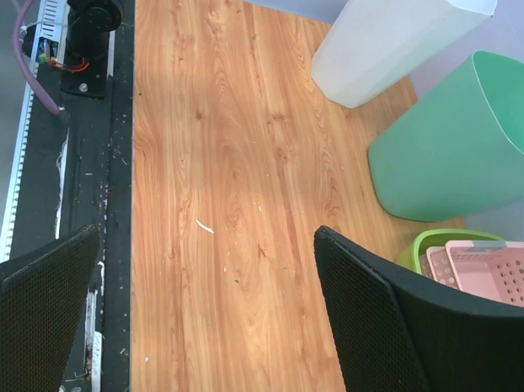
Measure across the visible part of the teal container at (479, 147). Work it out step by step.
Physical size ~ 22.7 cm
Edge pixels: (449, 74), (493, 204)
Apparent size = sqrt((493 - 449)**2 + (204 - 74)**2) = 137 px
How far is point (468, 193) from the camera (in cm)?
58.2
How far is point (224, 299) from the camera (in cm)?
52.5
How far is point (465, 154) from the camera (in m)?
0.537
